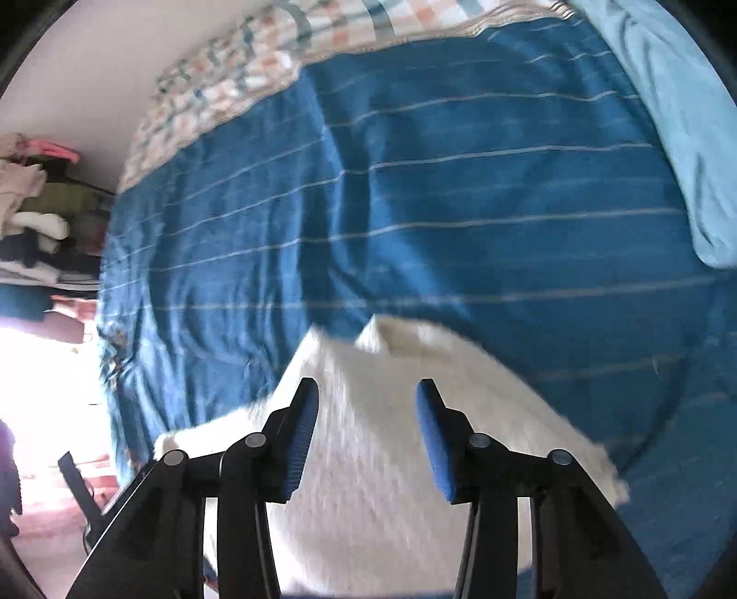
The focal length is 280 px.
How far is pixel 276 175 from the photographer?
0.331m

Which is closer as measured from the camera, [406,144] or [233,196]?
[406,144]

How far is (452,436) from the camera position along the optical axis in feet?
0.263

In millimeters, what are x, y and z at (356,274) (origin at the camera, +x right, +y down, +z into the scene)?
(-9, -37, 273)

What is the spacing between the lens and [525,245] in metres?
0.208

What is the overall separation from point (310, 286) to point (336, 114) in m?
0.222

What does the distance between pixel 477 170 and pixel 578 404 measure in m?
0.225

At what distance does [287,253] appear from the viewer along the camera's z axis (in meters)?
0.312

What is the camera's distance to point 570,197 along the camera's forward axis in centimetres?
18.7

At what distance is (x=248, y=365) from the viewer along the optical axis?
0.327m

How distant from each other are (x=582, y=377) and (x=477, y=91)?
0.985 ft

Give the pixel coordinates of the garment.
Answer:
[369, 484]

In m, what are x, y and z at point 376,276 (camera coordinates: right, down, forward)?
(0.010, -0.034, 0.263)

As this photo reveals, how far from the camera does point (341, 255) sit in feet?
0.923

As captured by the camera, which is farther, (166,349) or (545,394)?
(166,349)

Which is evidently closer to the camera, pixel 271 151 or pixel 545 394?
pixel 545 394

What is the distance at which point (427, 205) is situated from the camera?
0.245 metres

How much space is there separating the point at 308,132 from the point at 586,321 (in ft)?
1.219
